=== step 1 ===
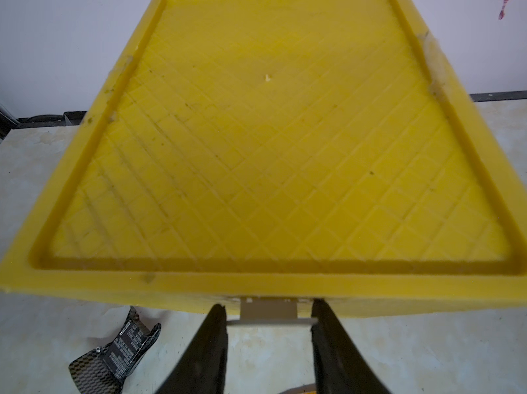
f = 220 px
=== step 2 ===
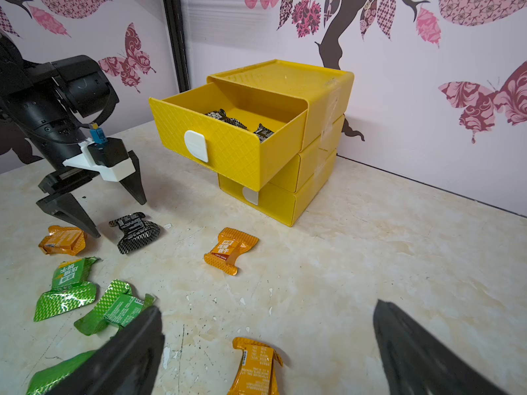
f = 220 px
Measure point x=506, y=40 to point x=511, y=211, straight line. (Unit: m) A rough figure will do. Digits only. 0.35
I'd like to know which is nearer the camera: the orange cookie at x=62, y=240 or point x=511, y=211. orange cookie at x=62, y=240
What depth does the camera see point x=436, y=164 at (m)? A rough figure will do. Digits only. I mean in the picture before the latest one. 0.09
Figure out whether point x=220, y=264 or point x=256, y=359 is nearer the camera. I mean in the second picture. point x=256, y=359
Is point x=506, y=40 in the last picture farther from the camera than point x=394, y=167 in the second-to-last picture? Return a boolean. True
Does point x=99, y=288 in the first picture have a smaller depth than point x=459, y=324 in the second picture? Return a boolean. True
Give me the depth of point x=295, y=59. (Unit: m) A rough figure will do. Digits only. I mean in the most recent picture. 0.64
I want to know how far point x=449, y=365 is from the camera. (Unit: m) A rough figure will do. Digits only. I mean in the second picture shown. 0.06
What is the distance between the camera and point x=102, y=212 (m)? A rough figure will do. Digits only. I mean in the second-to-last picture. 0.09
